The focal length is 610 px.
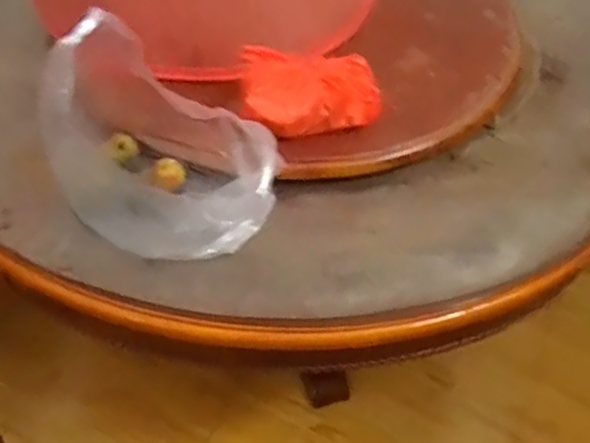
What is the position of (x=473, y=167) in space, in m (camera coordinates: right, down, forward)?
(0.251, -0.076, 0.858)

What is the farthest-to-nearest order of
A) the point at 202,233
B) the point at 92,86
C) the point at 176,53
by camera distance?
the point at 176,53, the point at 92,86, the point at 202,233

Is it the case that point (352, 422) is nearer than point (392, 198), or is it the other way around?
point (392, 198)

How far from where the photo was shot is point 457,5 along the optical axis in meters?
1.092

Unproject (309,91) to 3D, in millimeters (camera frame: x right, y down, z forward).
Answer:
(19, -172, 805)

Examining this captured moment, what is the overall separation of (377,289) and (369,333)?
6.8 centimetres

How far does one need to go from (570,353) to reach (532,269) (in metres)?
0.961

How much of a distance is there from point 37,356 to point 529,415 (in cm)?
117.5

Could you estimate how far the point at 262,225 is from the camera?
740mm

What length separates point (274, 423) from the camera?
1.380m

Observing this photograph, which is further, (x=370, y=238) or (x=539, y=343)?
(x=539, y=343)

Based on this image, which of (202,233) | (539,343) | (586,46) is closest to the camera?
(202,233)

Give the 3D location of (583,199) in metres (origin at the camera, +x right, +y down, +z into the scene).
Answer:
(0.387, -0.029, 0.819)

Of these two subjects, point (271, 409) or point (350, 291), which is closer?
point (350, 291)

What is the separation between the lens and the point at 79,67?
0.736m

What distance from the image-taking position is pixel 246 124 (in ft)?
2.249

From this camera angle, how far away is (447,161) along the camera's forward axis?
2.821ft

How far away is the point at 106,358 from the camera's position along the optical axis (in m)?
1.458

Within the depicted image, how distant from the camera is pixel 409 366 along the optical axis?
1336 millimetres

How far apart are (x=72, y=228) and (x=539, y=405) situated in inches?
47.07

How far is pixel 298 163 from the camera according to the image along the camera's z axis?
803 millimetres

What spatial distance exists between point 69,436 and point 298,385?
1.772 ft

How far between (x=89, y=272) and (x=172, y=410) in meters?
0.773
